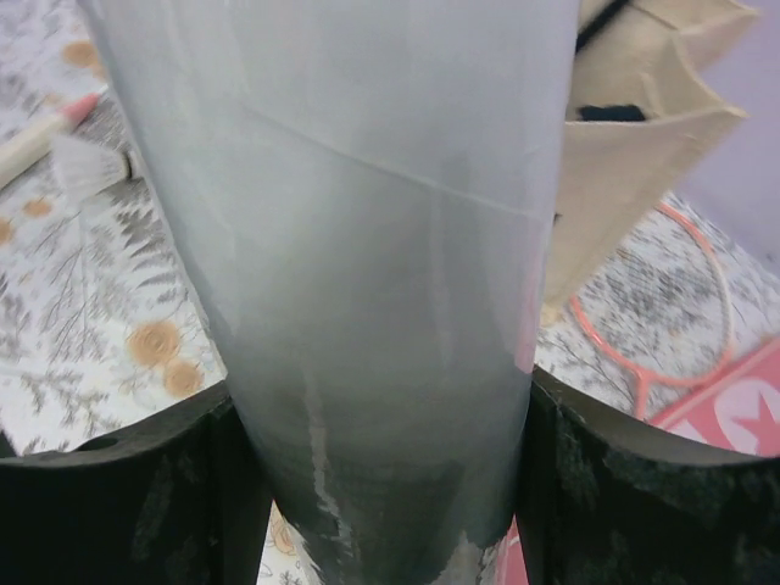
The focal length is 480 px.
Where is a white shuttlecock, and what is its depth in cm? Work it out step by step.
Pixel: (88, 167)
Endpoints: (81, 200), (97, 145)
Apparent span = sqrt((97 - 81)**2 + (200 - 145)**2) = 57 px
Real span ~ 5.2 cm
Depth = focal length * real span / apparent span = 480 * 5.2 / 57 = 43.8 cm
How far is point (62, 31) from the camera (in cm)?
53.4
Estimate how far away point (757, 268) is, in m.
0.564
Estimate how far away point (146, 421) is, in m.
0.091
